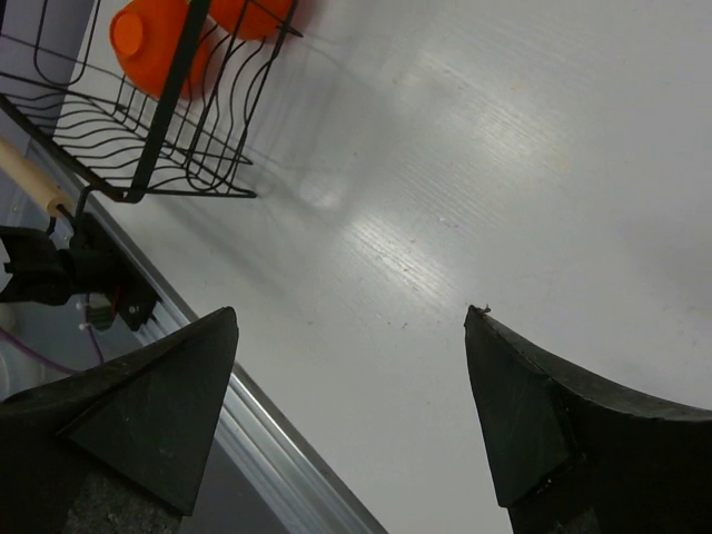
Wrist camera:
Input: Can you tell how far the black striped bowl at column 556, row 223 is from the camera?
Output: I can't answer that: there isn't a black striped bowl in the photo.
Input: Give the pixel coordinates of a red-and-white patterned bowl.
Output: I can't spot any red-and-white patterned bowl.
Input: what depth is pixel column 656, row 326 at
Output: 314 mm from the camera.
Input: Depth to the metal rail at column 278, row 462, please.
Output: It's 496 mm away.
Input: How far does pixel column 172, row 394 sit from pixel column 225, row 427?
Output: 479 mm
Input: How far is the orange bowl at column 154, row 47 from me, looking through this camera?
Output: It's 456 mm away.
